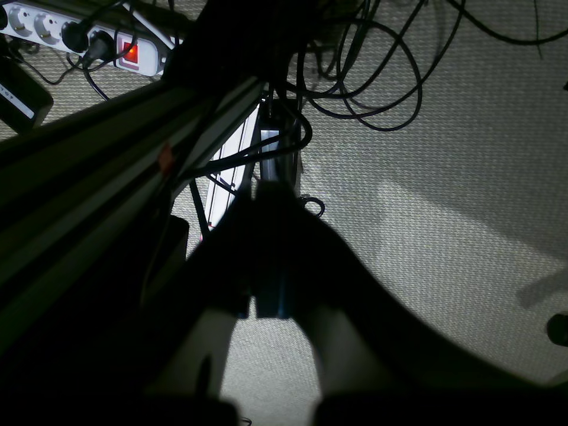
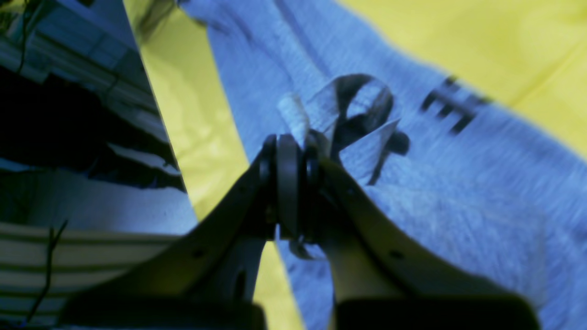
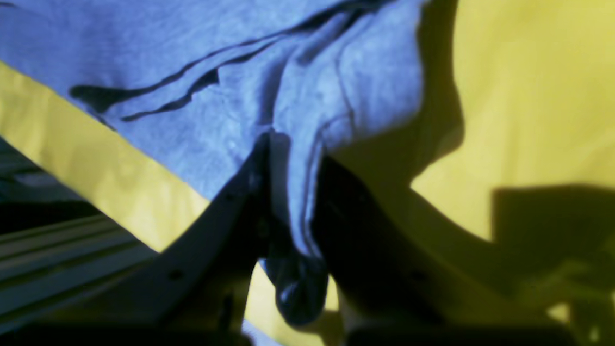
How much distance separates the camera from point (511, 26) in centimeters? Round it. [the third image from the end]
36 centimetres.
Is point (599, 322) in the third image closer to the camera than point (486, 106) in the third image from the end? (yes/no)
Yes.
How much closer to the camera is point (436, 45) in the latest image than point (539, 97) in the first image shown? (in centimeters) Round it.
29 centimetres.
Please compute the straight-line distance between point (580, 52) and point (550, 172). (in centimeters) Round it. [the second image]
8 centimetres.
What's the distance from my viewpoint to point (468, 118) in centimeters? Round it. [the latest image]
11 centimetres.
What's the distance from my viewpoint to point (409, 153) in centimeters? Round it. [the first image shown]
45 centimetres.
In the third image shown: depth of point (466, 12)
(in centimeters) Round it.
11 centimetres.
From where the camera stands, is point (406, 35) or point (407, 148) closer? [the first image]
Point (406, 35).
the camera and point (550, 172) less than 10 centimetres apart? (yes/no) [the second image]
No.
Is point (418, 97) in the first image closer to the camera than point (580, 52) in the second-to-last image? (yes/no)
No.
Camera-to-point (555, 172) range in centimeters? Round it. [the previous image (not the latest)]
15 centimetres.
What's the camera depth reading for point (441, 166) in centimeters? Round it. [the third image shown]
11 centimetres.
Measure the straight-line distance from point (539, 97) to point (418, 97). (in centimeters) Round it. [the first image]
14 centimetres.
